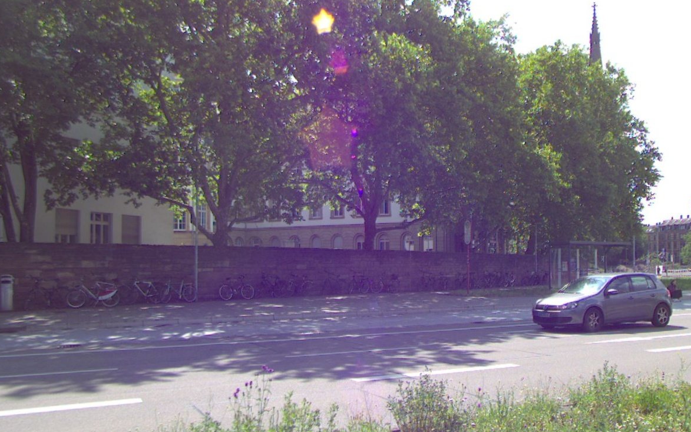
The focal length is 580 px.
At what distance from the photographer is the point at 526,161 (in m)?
30.7

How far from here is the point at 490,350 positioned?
10.2 meters

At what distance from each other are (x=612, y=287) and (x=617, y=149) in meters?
27.9

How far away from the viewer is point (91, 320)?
657 inches

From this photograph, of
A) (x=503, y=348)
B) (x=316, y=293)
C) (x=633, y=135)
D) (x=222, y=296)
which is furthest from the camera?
(x=633, y=135)

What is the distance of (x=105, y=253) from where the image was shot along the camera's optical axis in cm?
2195

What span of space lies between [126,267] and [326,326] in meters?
10.1

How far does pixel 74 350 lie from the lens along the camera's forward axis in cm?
1142

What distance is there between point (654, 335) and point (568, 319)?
102 inches

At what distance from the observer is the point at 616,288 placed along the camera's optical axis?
14921mm

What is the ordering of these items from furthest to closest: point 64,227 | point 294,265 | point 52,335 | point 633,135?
point 633,135 > point 64,227 > point 294,265 > point 52,335

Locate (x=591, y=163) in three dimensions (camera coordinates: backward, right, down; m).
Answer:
(-38.81, 16.61, -3.39)

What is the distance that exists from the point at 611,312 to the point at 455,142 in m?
12.0

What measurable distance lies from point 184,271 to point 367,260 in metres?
10.3

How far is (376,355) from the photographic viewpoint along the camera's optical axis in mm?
10026

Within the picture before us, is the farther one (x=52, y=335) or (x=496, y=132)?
(x=496, y=132)

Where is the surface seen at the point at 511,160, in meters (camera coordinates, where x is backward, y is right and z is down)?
(-29.04, 8.36, -2.66)

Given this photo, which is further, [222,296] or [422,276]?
[422,276]

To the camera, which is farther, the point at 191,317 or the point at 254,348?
the point at 191,317

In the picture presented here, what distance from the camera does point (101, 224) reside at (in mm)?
32427

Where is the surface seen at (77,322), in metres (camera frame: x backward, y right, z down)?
(-16.56, -7.57, 2.92)

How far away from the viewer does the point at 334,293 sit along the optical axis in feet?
83.1

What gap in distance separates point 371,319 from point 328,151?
1367 cm
